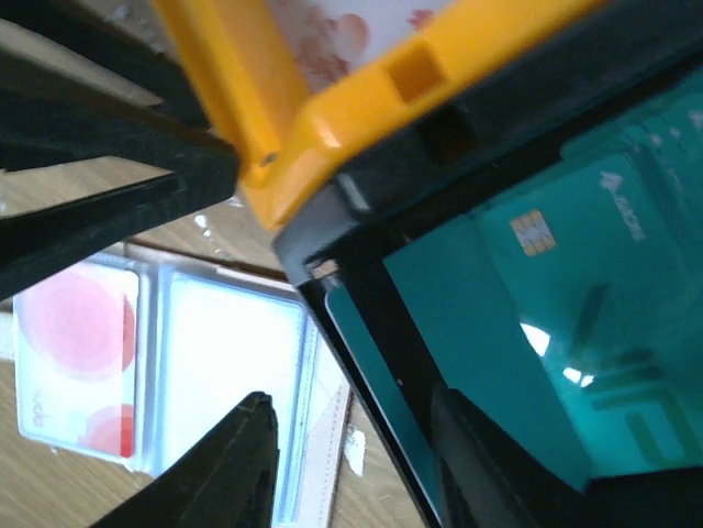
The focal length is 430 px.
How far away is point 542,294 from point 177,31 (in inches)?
4.87

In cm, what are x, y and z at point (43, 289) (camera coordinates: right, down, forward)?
(-12.8, 1.0, 17.6)

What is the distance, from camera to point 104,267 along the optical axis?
0.557ft

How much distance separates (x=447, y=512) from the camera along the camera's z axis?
3.24 inches

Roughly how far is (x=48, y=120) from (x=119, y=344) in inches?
4.75

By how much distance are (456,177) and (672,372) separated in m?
0.095

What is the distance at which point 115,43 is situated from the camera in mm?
112

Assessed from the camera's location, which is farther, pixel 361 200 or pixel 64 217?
pixel 64 217

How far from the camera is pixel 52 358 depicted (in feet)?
0.599

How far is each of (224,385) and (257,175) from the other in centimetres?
10.0

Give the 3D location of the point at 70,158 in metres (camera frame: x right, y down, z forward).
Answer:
(-0.087, -0.033, 0.131)

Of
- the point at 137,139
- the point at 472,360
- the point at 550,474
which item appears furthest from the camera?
the point at 472,360

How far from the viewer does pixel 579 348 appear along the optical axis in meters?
0.121

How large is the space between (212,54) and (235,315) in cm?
9.1

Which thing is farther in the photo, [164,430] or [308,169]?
[164,430]

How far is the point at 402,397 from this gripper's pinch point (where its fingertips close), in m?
0.012

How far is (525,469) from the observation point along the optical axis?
59mm

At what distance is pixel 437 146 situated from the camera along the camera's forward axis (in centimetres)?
6.1

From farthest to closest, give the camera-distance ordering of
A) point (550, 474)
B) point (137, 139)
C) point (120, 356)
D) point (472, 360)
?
point (120, 356) > point (472, 360) > point (137, 139) > point (550, 474)

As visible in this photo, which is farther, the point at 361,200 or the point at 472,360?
the point at 472,360

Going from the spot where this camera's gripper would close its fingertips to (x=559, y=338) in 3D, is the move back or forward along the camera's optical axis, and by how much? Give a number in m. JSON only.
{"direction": "forward", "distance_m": 0.026}

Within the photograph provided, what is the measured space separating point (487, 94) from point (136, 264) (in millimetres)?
156

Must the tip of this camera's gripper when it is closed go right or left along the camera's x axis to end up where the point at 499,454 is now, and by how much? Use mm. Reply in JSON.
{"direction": "right", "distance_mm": 21}

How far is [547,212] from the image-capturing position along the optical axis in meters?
0.117

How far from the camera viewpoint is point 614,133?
0.107m

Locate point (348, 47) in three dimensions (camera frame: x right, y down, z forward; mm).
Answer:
(-1, -65, 127)

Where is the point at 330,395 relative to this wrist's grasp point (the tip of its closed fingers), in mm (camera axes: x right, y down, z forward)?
(-9, 16, 66)
